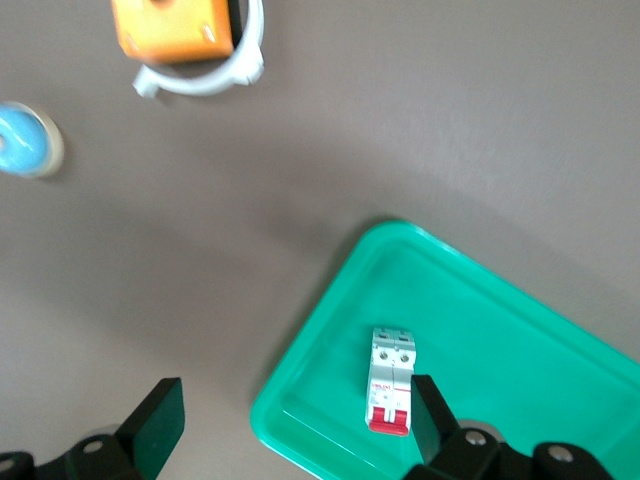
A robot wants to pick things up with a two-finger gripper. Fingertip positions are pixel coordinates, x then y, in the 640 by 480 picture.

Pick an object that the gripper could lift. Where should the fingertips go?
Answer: [[356, 374], [415, 381]]

